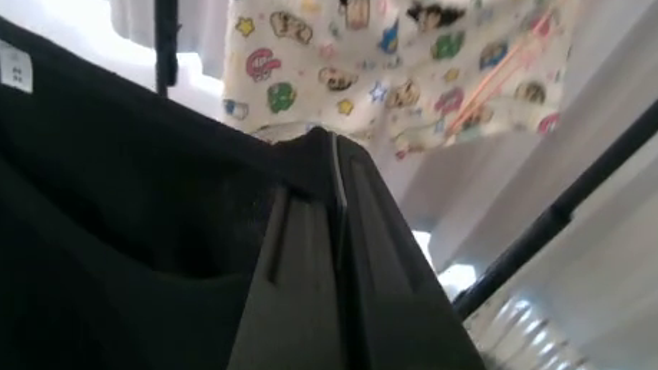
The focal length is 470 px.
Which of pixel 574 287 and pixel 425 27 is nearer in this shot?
pixel 425 27

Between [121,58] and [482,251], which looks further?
[121,58]

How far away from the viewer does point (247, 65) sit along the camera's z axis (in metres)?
0.583

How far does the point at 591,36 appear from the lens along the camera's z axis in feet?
2.925

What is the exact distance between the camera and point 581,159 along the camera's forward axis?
999mm

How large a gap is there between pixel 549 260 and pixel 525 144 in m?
0.302

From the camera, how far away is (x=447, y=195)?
1273 millimetres

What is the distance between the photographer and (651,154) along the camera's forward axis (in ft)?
3.024

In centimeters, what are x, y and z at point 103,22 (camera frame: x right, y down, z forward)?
(-84.6, -61.1, 164.2)

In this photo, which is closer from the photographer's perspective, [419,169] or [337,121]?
[337,121]

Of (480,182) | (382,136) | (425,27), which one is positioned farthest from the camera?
(480,182)

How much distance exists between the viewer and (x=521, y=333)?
0.834m

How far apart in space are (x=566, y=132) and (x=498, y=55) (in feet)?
1.391

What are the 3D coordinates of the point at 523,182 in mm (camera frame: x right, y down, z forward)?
(433, -6, 1085)

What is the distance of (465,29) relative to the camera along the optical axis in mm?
599

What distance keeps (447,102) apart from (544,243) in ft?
0.793

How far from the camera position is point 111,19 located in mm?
1636

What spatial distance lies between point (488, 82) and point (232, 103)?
372 millimetres

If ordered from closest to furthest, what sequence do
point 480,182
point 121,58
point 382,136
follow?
1. point 382,136
2. point 480,182
3. point 121,58

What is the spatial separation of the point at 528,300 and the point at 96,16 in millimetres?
1733

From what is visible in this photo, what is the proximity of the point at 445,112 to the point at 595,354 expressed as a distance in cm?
88.4

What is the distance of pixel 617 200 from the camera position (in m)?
1.001

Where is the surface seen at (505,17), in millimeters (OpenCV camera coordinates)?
(223, -214, 603)
